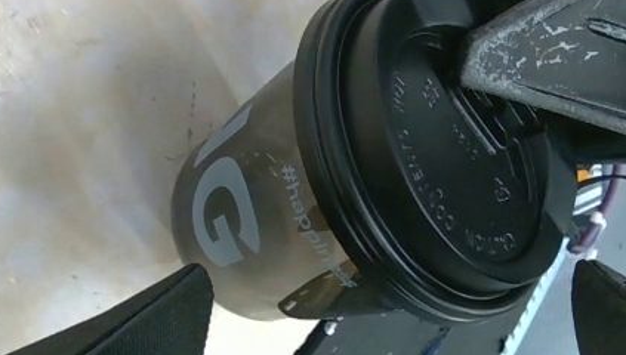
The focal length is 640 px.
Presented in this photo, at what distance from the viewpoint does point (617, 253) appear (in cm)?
48.6

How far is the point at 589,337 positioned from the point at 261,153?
8.6 cm

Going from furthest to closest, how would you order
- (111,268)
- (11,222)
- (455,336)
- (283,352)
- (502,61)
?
(455,336)
(283,352)
(111,268)
(11,222)
(502,61)

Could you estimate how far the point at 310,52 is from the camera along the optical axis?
0.138 metres

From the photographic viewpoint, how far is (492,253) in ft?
0.461

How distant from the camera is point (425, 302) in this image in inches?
5.33

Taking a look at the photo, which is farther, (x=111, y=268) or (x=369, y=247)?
(x=111, y=268)

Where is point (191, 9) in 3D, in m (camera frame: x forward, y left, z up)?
(0.221, 0.040, 0.056)

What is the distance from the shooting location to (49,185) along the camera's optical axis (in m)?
0.189

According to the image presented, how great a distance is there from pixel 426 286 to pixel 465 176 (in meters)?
0.028

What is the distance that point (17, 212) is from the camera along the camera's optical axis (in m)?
0.183

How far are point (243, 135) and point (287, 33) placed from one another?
9.4 centimetres

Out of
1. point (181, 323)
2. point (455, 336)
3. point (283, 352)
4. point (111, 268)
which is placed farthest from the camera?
point (455, 336)

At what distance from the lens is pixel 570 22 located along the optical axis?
157 mm

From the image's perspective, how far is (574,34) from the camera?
0.158m

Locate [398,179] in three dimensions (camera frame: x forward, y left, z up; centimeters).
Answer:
(12.7, -1.7, 0.0)

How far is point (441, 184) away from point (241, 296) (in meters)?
0.079

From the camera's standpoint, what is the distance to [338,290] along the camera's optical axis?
0.492 feet

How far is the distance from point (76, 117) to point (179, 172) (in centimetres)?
3.7

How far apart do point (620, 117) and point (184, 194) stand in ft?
0.427

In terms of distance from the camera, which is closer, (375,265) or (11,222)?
(375,265)

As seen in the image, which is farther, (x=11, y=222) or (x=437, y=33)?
(x=11, y=222)

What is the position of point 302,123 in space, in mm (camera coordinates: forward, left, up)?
(134, 2, 11)
